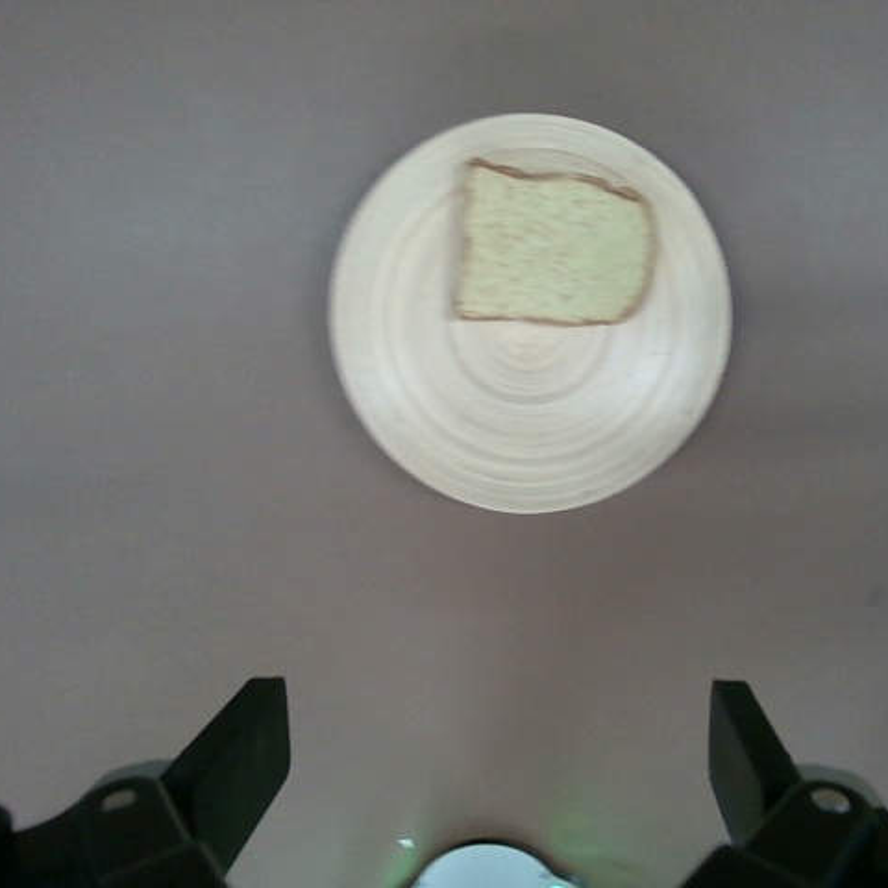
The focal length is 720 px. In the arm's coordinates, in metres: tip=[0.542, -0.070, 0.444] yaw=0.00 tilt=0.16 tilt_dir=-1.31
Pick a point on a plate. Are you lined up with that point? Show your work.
Plate: at (524, 417)
Where the gripper would land: (509, 400)
Error right in the picture ≈ 0.012 m
Error up in the picture ≈ -0.014 m
Picture right, in the arm's axes = (cos(yaw), sin(yaw)) = (cos(0.00), sin(0.00)) = (1.000, 0.000)
Picture up, in the arm's axes = (-sin(yaw), cos(yaw)) = (0.000, 1.000)
Move = error right · picture right + error up · picture up = 0.012 · (1.000, 0.000) + (-0.014) · (0.000, 1.000) = (0.012, -0.014) m
New position = tip + move = (0.542, -0.070) + (0.012, -0.014) = (0.554, -0.084) m
Length of the move = √(0.012² + (-0.014)²) = 0.018 m
Lined up (within 0.02 m)? 0.018 < 0.02, so yes
